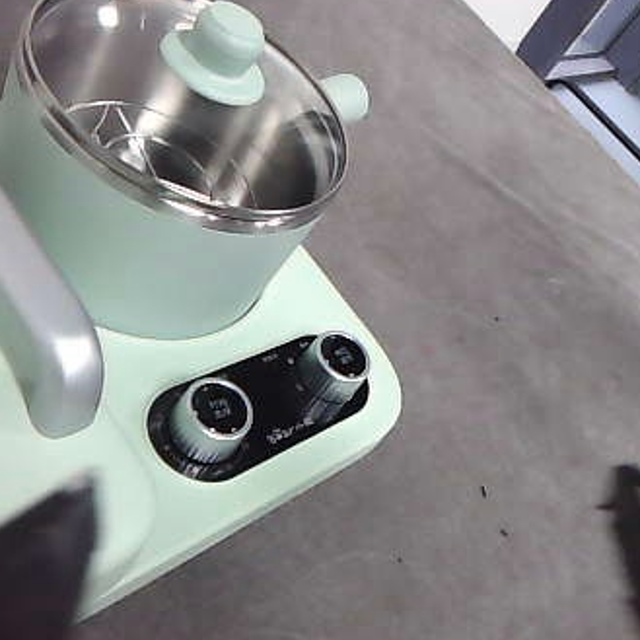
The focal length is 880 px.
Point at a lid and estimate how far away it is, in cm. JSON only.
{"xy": [162, 84], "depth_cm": 41.3}
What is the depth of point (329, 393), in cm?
44.3
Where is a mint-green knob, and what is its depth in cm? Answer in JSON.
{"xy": [214, 55], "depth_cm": 38.0}
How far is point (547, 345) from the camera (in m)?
0.68
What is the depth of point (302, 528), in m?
0.46
